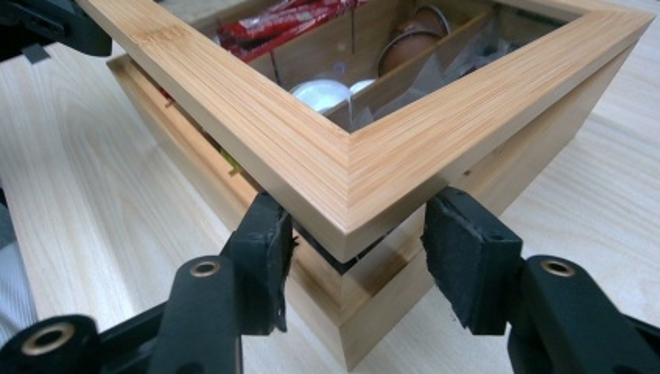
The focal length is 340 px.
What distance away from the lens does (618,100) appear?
10.50 inches

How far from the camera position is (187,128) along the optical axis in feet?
0.56

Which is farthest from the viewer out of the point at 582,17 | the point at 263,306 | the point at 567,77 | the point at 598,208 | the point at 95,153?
the point at 95,153

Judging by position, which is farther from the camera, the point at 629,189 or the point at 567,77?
the point at 629,189

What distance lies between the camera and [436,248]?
0.09 metres

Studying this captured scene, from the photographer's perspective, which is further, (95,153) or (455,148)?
(95,153)

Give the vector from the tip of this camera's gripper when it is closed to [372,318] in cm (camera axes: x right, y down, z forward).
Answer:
(0.6, 4.0, 0.6)

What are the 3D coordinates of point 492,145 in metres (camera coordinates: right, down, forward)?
(0.046, -0.012, 0.096)

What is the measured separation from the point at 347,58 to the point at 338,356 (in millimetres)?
201

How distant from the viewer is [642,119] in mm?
252

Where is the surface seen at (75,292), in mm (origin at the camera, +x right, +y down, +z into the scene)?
(-152, 63, 200)

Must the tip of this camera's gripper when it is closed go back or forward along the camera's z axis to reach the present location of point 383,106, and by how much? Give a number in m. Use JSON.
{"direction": "forward", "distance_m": 0.076}

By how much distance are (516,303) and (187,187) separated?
22.6 centimetres

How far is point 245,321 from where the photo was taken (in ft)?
0.24

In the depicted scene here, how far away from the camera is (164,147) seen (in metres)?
0.24

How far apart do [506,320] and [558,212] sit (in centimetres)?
17.0

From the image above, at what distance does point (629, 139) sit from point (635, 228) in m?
0.08

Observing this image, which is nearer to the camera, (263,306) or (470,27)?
(263,306)

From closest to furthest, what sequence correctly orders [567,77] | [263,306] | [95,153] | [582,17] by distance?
[263,306], [567,77], [582,17], [95,153]

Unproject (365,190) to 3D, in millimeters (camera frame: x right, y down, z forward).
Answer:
(8, 1, 75)

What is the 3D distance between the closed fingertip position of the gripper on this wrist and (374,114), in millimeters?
88

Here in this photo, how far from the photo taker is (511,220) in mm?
206

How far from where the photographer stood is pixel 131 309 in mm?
191

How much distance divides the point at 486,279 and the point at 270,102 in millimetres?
72

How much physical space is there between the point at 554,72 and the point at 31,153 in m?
0.37

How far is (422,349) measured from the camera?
6.51 inches

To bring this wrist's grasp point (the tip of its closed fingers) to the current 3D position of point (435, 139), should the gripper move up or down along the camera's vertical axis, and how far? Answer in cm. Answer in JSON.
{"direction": "up", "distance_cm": 1.9}
